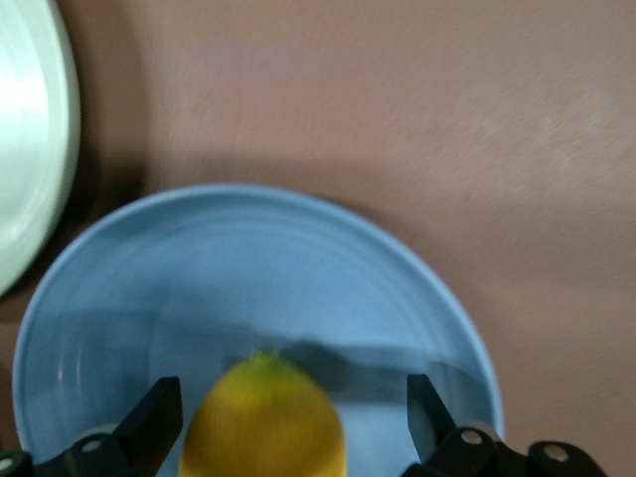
the point at (191, 148) / the lemon at (263, 422) distance: 0.11 m
